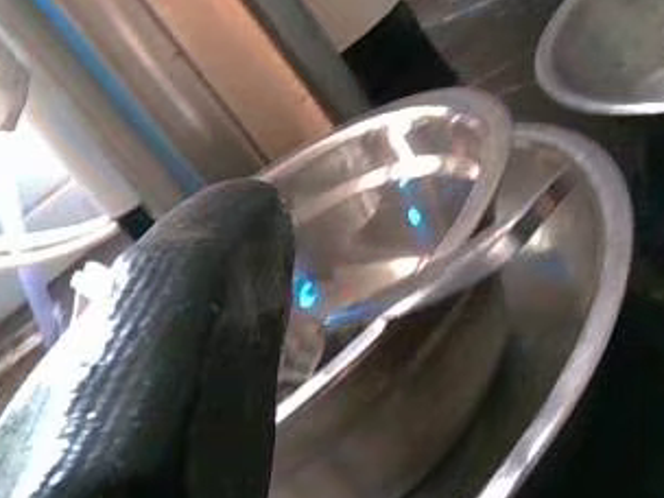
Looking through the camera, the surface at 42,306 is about 20.6 in away.
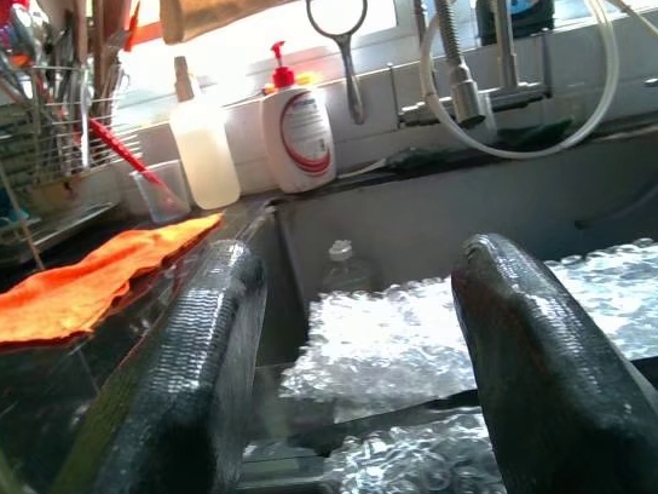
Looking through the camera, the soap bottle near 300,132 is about 24.4 in away.
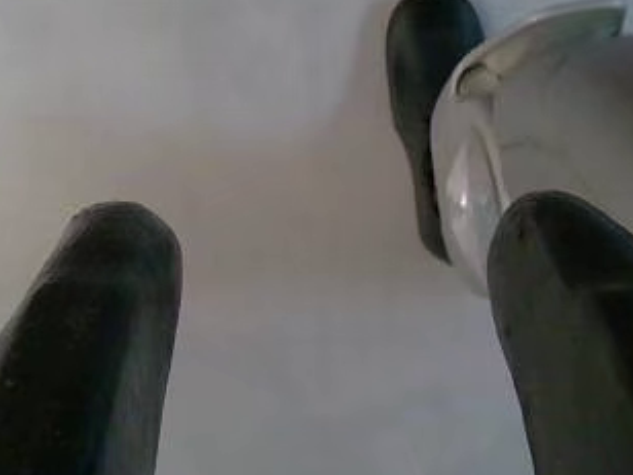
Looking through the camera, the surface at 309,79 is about 22.8 in away.
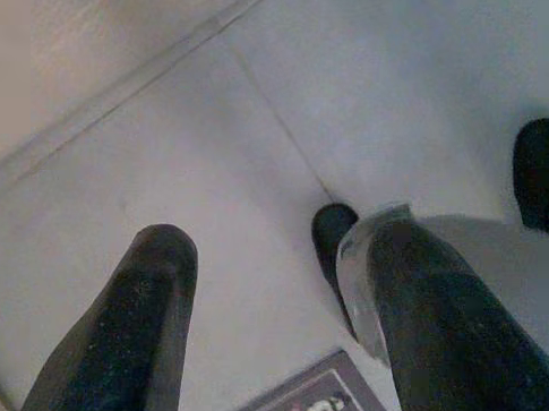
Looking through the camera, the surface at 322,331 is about 24.5 in away.
